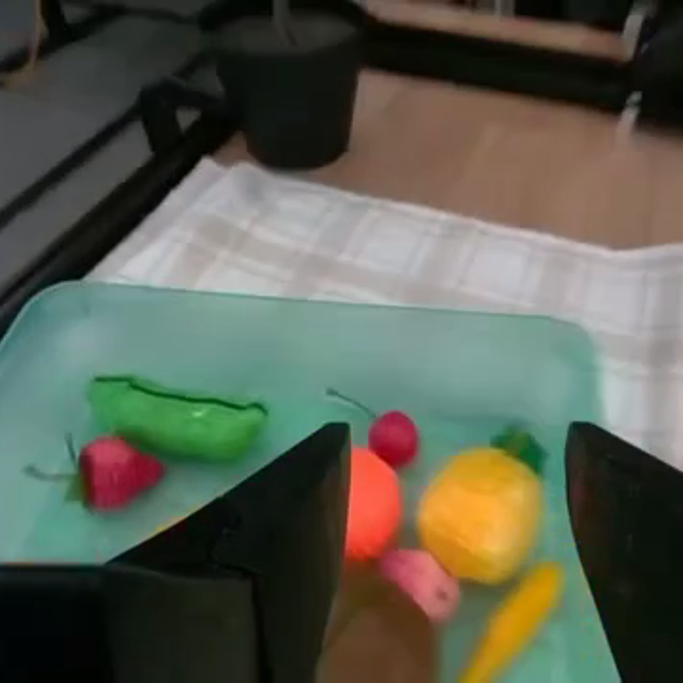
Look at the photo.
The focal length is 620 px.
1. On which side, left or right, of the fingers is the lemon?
right
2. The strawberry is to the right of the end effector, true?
no
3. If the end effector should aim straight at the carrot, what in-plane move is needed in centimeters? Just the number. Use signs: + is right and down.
(+3.3, +12.4)
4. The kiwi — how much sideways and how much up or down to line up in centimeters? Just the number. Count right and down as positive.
(-2.2, +10.6)
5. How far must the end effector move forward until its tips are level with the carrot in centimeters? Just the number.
9.7
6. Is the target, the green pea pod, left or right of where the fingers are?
left
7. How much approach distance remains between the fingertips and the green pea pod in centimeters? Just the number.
15.7
